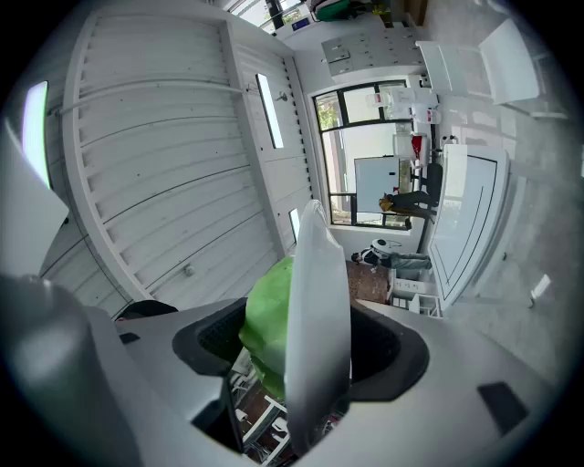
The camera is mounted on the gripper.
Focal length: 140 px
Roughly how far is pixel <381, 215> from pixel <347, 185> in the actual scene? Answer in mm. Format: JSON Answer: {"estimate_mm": 1239}
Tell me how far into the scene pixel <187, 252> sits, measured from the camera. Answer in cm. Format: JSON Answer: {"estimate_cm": 127.1}
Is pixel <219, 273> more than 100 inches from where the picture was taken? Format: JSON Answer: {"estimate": false}
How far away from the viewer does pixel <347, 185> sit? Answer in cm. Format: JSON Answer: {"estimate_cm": 340.0}
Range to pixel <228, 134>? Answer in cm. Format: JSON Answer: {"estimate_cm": 148.6}
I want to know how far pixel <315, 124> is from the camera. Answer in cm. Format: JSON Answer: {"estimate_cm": 281.9}
